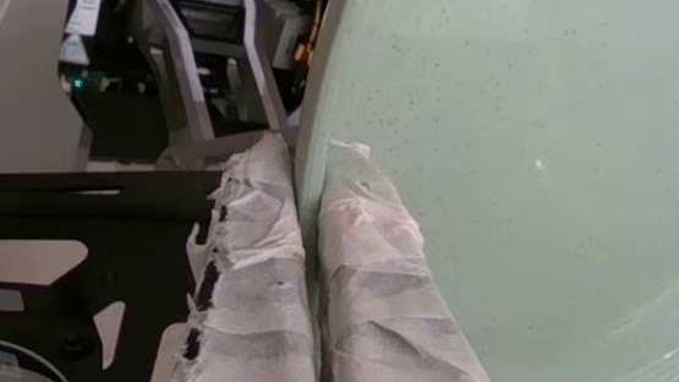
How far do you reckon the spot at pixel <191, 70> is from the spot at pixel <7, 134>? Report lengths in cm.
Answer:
~23.0 cm
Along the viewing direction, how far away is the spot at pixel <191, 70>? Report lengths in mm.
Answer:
~825 mm
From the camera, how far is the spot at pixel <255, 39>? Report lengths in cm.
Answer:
~90.2 cm
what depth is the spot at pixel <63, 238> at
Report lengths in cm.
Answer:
~23.0 cm
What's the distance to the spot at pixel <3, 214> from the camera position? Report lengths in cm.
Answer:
~21.9 cm
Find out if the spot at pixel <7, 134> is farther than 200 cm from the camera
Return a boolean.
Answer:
false
